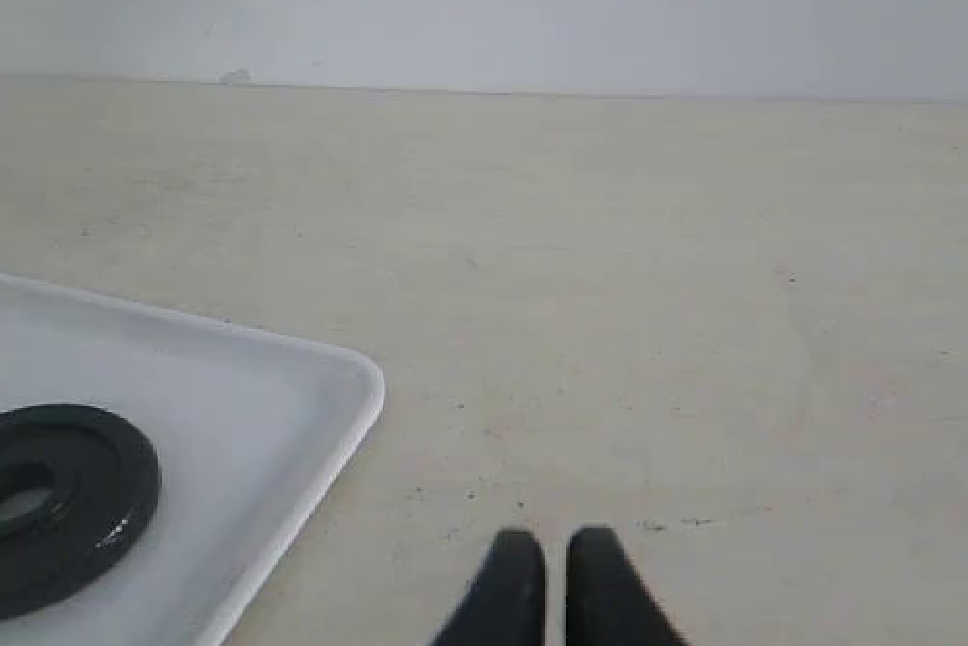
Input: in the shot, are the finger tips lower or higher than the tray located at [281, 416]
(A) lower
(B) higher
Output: (A)
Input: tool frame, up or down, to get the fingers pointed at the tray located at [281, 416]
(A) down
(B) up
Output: (A)
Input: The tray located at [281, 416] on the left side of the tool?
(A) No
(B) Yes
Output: (B)
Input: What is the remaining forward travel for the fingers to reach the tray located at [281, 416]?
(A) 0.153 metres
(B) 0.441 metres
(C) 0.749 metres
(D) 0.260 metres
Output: (D)
